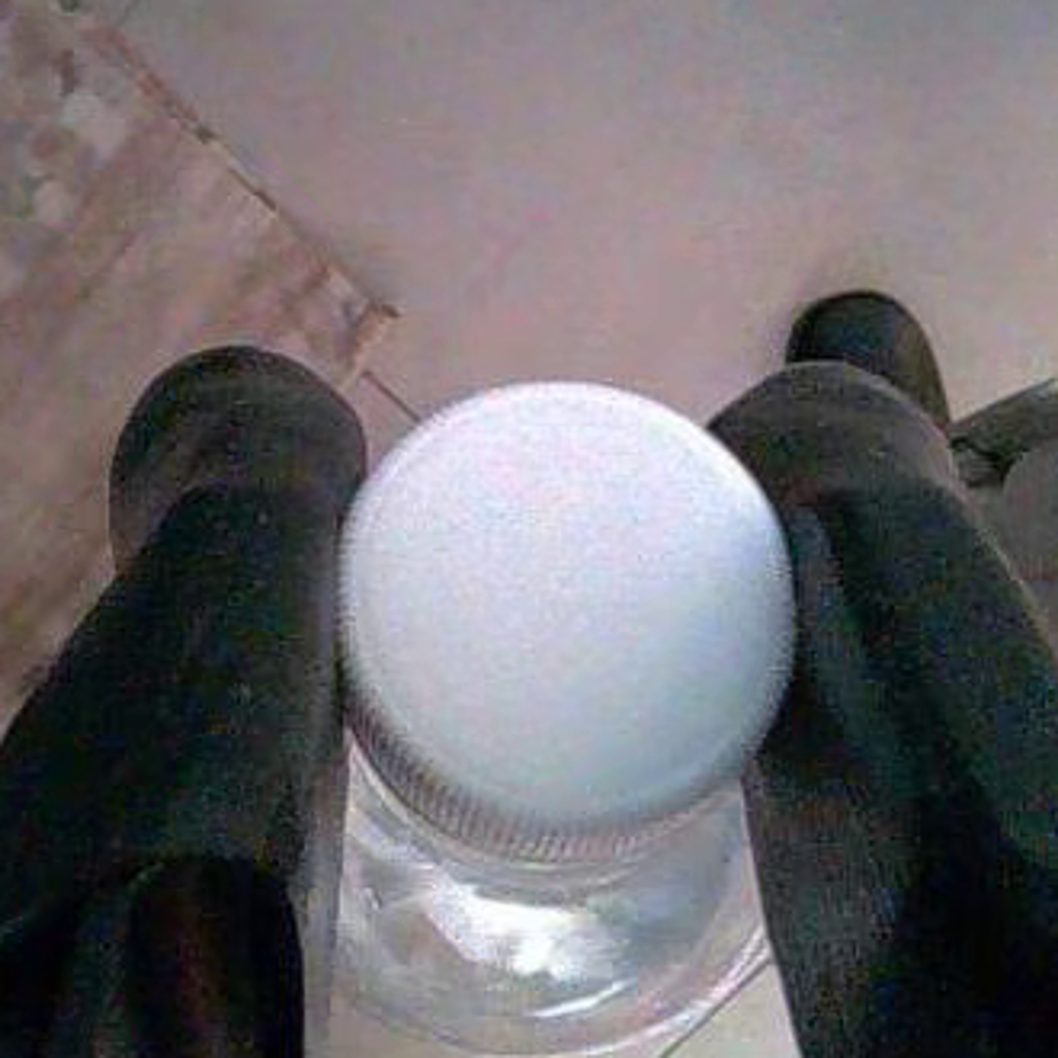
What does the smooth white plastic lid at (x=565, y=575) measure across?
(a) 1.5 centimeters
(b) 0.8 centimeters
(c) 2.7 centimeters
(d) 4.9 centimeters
(c) 2.7 centimeters
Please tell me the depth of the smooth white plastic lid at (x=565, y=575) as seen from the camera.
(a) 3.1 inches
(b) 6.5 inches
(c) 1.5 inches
(a) 3.1 inches
